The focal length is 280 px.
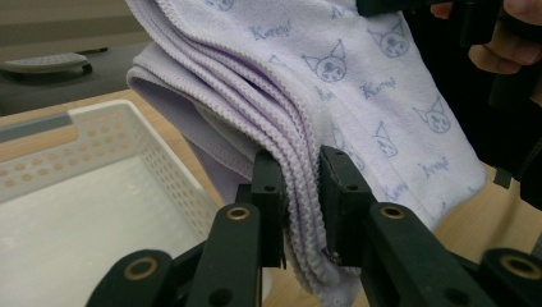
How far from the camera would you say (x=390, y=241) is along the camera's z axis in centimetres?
6.1

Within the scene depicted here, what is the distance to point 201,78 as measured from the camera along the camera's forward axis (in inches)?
4.25

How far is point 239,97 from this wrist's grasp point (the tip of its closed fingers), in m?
0.036

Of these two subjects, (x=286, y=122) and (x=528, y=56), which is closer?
(x=286, y=122)

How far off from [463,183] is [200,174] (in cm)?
29.0

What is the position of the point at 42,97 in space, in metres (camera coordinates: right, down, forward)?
(-1.173, -0.284, 1.417)

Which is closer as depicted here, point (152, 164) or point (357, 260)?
point (357, 260)

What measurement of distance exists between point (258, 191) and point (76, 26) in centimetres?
147.1

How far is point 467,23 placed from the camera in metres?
0.177

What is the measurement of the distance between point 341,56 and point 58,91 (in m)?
1.774

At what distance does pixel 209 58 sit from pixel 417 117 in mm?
146

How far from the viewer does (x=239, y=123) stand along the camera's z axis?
0.318 feet

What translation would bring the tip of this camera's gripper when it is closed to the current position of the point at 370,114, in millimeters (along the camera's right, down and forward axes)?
(55, -32, 68)

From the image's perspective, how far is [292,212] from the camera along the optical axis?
0.312ft

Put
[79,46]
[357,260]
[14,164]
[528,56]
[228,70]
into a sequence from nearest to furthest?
[357,260] < [228,70] < [528,56] < [14,164] < [79,46]

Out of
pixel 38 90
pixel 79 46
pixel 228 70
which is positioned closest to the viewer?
pixel 228 70

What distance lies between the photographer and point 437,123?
7.25 inches

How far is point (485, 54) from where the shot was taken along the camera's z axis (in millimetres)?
203

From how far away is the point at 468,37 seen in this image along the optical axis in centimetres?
18.1

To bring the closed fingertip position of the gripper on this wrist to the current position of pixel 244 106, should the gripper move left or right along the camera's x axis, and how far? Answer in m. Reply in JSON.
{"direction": "left", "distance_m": 0.020}

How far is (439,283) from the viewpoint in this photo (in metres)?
0.049

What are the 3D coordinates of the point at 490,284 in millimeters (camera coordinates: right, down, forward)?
(45, 27, 56)

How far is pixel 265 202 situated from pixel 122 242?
0.872ft

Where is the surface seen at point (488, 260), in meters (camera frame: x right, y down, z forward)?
(0.046, 0.022, 0.057)

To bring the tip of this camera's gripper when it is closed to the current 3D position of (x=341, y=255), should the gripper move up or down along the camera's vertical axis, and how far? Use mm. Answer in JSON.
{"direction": "down", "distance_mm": 24}

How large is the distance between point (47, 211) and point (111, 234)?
82 millimetres

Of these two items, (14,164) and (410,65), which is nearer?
(410,65)
